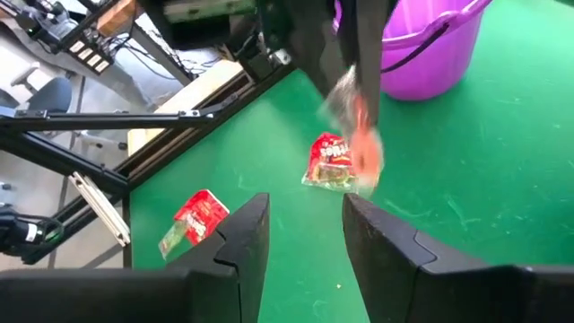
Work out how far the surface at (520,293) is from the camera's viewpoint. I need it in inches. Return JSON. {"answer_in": 1.4}
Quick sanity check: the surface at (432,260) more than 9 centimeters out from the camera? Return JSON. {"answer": false}
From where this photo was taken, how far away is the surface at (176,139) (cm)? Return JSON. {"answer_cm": 57.5}
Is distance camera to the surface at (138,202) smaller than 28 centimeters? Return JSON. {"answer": false}
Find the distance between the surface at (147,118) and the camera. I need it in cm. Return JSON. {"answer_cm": 48.8}
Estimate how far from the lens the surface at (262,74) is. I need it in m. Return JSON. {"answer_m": 0.512}
